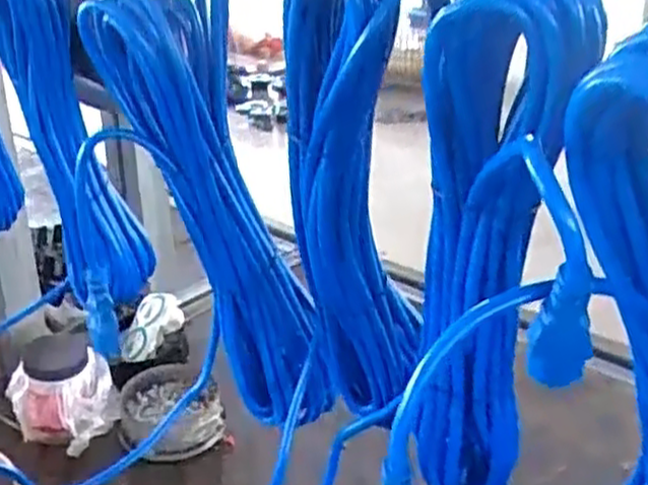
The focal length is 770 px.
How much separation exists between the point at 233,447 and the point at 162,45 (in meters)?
0.64

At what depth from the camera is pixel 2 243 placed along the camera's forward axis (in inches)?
39.81

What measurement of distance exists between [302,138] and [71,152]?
11.90 inches

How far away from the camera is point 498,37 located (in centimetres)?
36.1

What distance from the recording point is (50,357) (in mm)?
1077

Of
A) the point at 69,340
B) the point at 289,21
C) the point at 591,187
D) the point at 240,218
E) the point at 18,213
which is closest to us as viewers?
the point at 591,187

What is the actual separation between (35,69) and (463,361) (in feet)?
1.43

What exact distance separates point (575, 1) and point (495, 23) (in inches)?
1.54

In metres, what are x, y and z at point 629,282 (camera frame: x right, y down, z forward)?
(0.138, 0.018, 0.363)

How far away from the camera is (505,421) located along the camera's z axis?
493 mm

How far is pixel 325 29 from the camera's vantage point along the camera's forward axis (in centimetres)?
40.7

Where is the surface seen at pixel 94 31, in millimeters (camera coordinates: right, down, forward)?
(-156, -143, 510)

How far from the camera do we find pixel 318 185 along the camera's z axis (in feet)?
1.55

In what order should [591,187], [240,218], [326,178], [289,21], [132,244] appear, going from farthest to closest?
[132,244] → [240,218] → [326,178] → [289,21] → [591,187]

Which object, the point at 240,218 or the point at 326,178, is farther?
the point at 240,218

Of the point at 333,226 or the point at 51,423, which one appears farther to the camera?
the point at 51,423

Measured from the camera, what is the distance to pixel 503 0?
1.139 feet

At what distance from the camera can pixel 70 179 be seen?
694mm

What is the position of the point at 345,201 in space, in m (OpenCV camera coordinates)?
(0.013, -0.026, 0.481)

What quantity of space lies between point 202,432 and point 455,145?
0.70m

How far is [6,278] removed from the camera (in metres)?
1.07

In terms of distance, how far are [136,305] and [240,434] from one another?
0.27 m

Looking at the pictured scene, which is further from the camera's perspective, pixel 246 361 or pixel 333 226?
pixel 246 361
